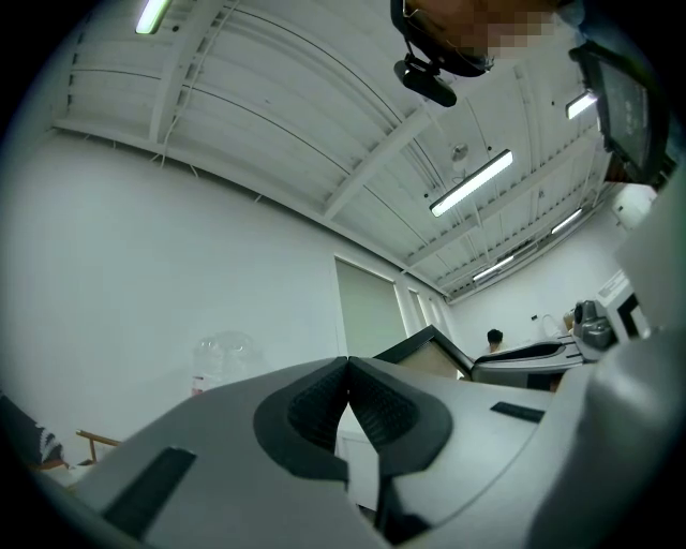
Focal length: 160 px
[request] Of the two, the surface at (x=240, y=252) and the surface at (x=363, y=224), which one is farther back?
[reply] surface at (x=363, y=224)
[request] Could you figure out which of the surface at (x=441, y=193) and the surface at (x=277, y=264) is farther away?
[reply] surface at (x=441, y=193)
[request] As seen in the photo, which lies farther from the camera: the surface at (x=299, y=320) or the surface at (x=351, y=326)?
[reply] surface at (x=351, y=326)
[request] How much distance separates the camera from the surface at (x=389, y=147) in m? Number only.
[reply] 1.21
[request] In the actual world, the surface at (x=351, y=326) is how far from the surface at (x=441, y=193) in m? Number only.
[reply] 2.05
